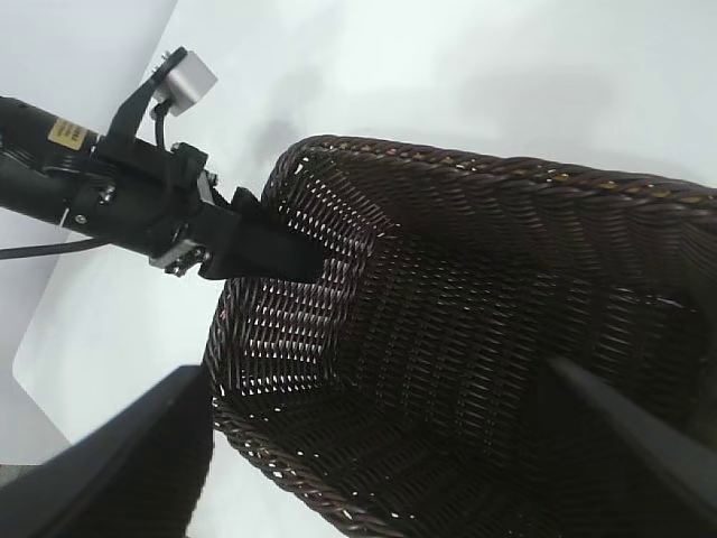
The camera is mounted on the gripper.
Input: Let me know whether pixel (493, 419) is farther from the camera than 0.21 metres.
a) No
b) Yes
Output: b
